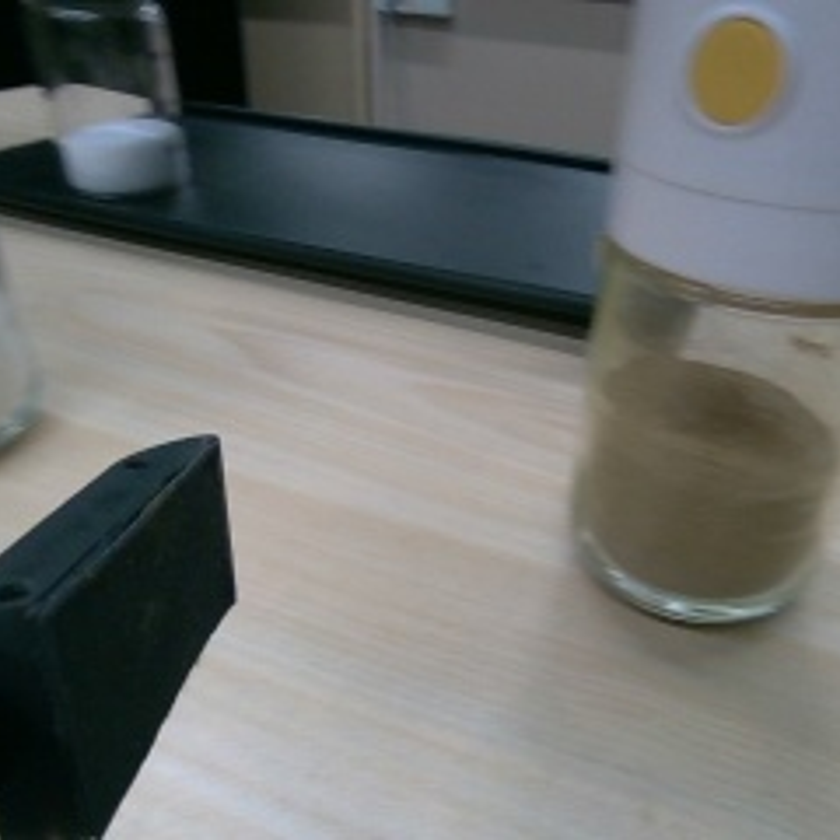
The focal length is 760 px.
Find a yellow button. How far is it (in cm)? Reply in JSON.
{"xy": [740, 50], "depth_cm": 10.7}
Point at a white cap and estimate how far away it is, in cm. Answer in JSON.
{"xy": [813, 106], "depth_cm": 10.7}
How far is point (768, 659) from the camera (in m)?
0.165
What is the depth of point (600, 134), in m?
1.651
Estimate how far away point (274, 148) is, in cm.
46.7
